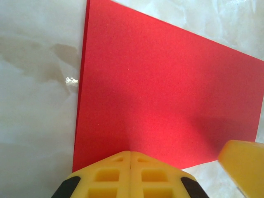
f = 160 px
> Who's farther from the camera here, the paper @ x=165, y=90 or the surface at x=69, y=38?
The paper @ x=165, y=90 is the more distant one.
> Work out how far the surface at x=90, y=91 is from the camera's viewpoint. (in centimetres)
Estimated at 7.6 cm.
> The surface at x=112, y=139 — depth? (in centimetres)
It's roughly 8.7 cm from the lens.
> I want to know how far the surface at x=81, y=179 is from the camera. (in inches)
Around 2.4 in.
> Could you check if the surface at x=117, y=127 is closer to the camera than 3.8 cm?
no
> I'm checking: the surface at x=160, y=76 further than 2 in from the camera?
yes
